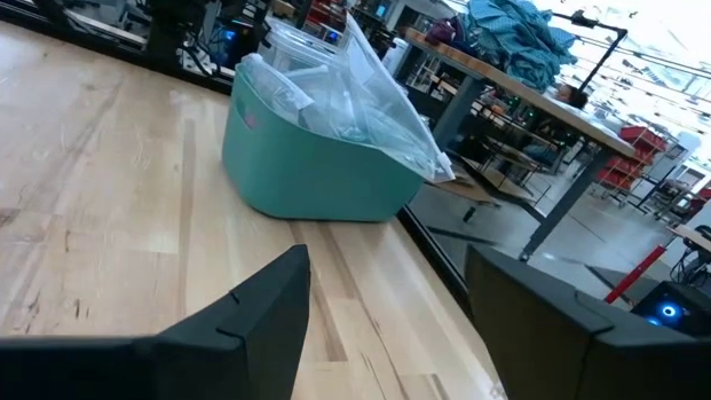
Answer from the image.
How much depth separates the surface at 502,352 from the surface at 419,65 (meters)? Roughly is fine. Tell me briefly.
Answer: Something like 1.96 m.
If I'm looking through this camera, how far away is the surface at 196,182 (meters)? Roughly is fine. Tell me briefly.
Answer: Looks like 0.42 m.
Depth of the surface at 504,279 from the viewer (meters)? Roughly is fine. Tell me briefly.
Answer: Roughly 0.08 m from the viewpoint.
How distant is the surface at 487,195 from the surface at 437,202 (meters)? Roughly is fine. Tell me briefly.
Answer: About 0.60 m.
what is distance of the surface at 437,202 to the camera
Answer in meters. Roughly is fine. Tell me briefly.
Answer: Roughly 2.72 m.
